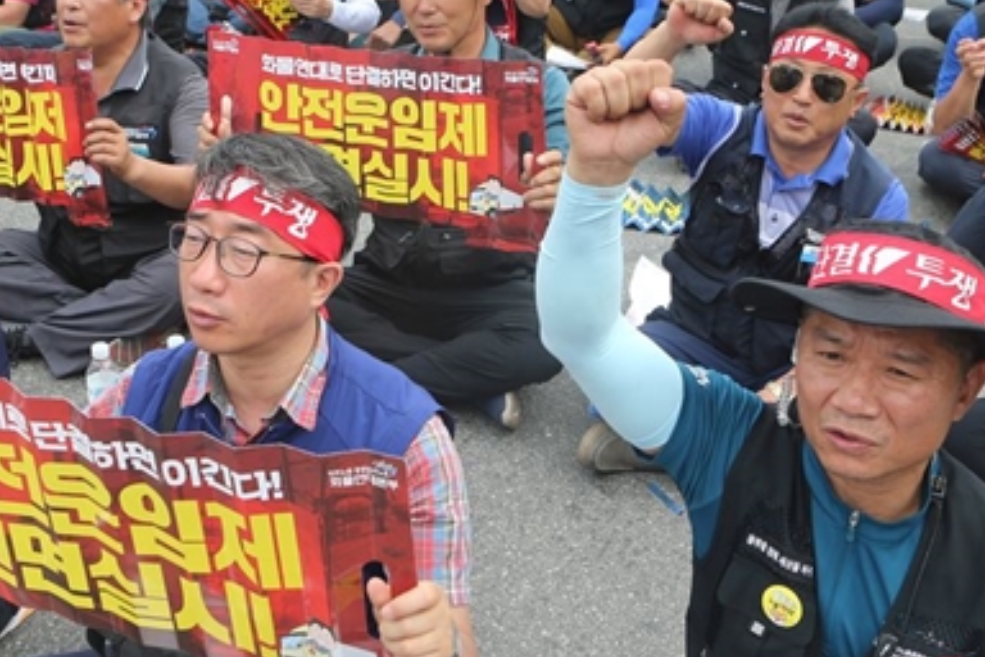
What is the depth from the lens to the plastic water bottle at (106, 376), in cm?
408.6
